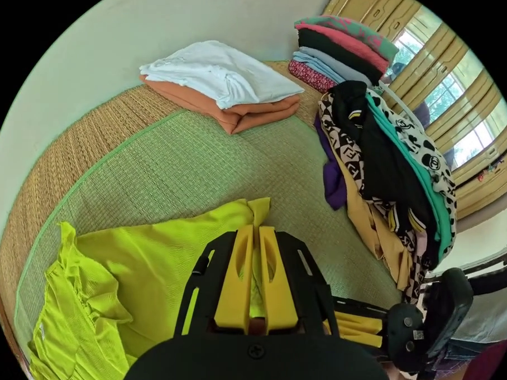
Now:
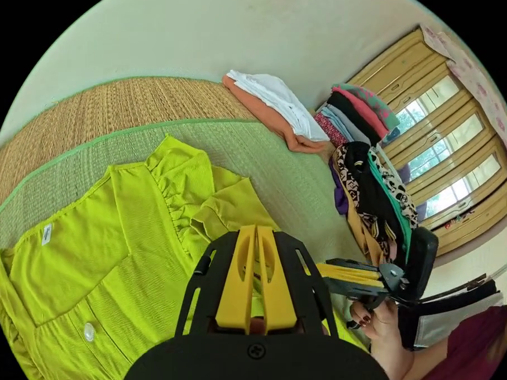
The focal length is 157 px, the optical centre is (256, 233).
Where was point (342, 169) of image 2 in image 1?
[330, 130]
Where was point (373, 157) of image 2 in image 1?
[376, 100]
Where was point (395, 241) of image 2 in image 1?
[424, 231]
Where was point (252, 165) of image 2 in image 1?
[161, 196]
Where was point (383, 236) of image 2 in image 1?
[406, 228]
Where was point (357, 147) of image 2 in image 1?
[348, 91]
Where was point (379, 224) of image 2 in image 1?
[399, 212]
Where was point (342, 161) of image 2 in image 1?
[328, 117]
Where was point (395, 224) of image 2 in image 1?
[425, 210]
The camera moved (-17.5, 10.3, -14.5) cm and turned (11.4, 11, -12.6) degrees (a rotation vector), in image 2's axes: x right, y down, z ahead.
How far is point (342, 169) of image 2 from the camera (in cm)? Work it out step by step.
In image 1: (330, 130)
Lens distortion: too large to triangulate
Estimated depth ≈ 53.1 cm
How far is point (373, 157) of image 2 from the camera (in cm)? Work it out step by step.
In image 1: (376, 100)
Lens distortion: too large to triangulate
Estimated depth ≈ 49.6 cm
